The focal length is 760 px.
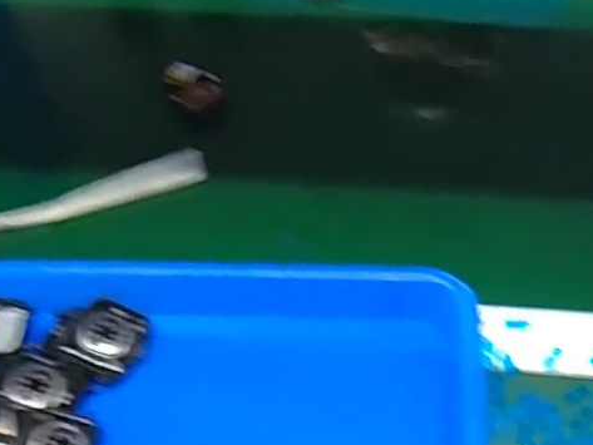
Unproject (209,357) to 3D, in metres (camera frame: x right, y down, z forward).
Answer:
(-0.046, 0.076, 0.426)

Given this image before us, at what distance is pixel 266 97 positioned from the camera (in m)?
1.214

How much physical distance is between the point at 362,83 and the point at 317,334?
78.5 centimetres

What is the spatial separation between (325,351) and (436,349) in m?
0.064

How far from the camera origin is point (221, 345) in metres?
0.429

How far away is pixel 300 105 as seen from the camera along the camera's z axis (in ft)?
3.931

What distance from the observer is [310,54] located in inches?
45.79

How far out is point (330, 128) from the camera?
1.192m

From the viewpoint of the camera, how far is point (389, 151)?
1173 millimetres

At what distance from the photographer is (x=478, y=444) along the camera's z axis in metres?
0.343

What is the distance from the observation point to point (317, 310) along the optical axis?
42.4cm

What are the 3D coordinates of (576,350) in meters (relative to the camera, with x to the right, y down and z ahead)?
(0.154, 0.070, 0.398)

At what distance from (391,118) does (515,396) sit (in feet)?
2.659

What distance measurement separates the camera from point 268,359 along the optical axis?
421 millimetres

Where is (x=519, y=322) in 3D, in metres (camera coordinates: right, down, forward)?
(0.128, 0.057, 0.418)
